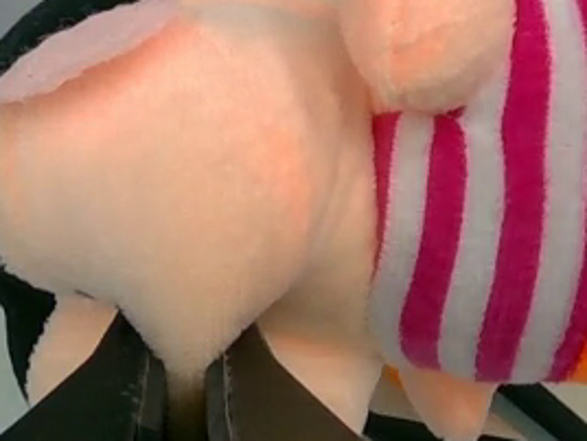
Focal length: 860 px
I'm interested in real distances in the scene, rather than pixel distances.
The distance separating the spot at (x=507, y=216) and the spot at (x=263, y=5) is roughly 4.5 centimetres.
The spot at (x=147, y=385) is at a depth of 9.7 centimetres.
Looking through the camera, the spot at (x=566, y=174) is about 12.3 centimetres away.
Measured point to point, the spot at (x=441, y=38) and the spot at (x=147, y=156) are 4.2 centimetres apart.
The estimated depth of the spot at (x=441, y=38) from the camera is 11.6 centimetres.
